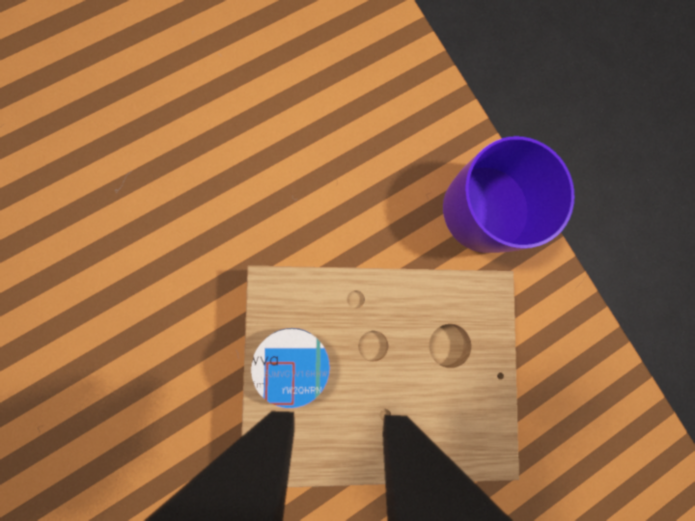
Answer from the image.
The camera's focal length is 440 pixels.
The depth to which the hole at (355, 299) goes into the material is 0.3 cm.
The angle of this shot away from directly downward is 8 deg.
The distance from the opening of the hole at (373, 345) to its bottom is 0.5 cm.
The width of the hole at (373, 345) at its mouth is 1.7 cm.
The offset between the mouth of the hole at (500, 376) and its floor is 0.5 cm.
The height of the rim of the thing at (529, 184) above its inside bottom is 4.3 cm.
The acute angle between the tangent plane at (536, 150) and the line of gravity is 1 deg.
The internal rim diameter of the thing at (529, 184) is 5.9 cm.
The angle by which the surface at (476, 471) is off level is 0 deg.
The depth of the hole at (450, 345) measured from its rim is 1.2 cm.
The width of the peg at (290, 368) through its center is 3.9 cm.
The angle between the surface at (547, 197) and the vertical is 3 deg.
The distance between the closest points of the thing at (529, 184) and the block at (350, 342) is 1.1 cm.
